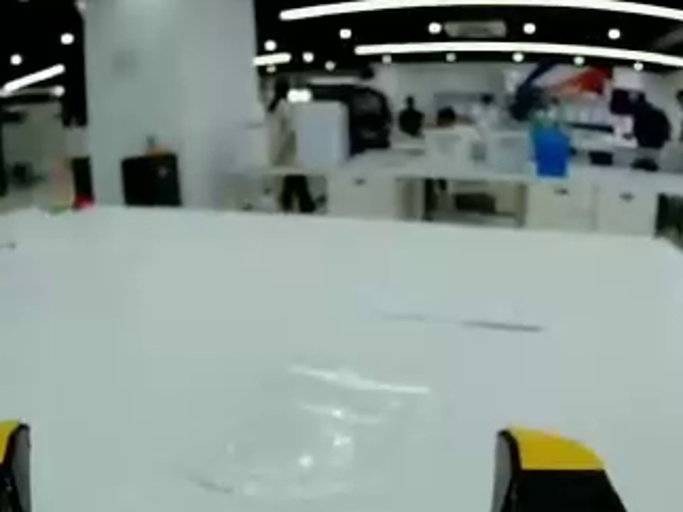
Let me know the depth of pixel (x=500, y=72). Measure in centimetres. 553 centimeters
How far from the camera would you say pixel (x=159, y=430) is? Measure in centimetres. 38 centimeters
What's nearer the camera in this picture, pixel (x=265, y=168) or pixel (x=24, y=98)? pixel (x=265, y=168)
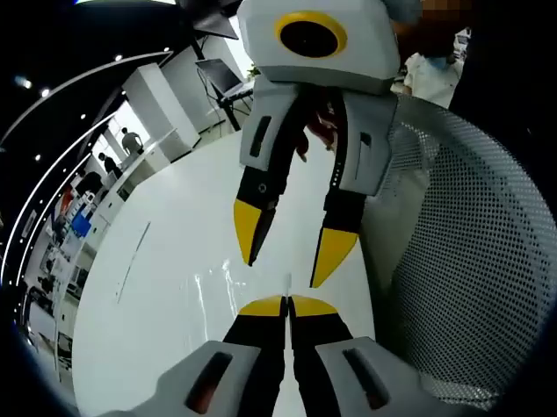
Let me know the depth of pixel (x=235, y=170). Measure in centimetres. 49 centimeters
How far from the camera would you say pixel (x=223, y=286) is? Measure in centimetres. 25 centimeters
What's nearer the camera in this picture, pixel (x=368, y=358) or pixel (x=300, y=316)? pixel (x=368, y=358)
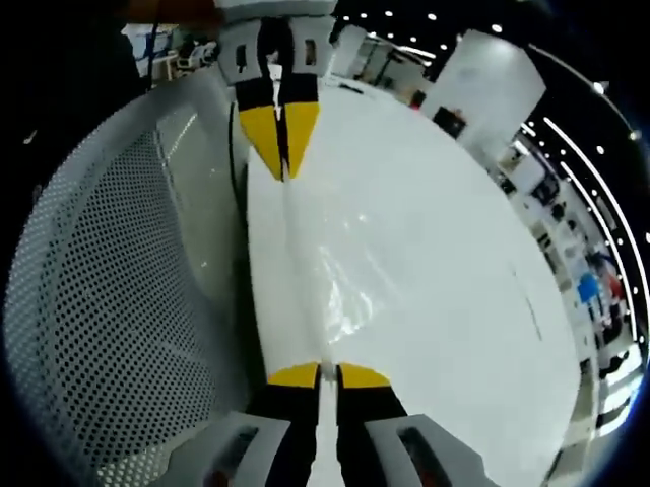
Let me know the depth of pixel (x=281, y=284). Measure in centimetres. 21 centimeters
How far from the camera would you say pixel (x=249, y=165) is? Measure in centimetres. 29 centimeters
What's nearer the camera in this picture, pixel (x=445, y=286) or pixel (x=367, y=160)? pixel (x=445, y=286)
